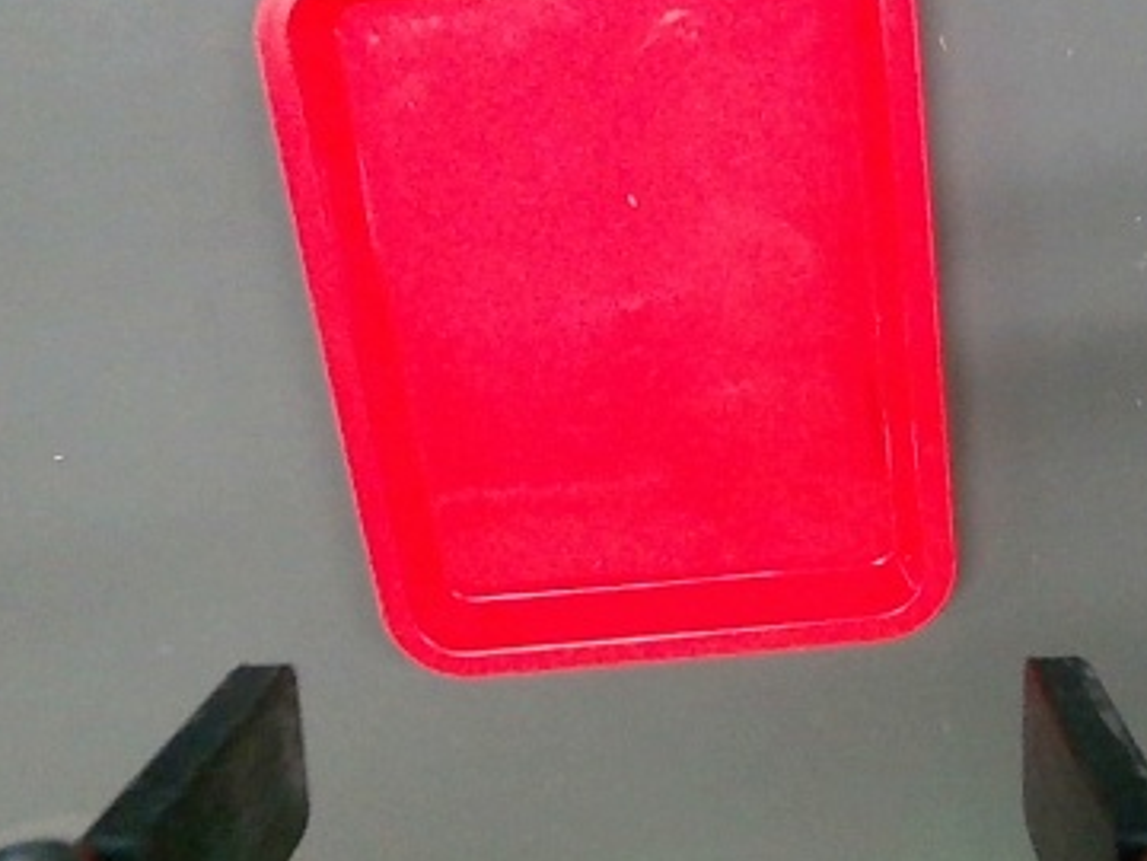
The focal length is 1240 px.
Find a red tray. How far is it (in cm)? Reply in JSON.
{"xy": [603, 157], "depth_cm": 53.1}
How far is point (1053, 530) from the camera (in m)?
0.58
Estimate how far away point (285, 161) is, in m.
0.51
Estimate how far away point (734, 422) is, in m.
0.56
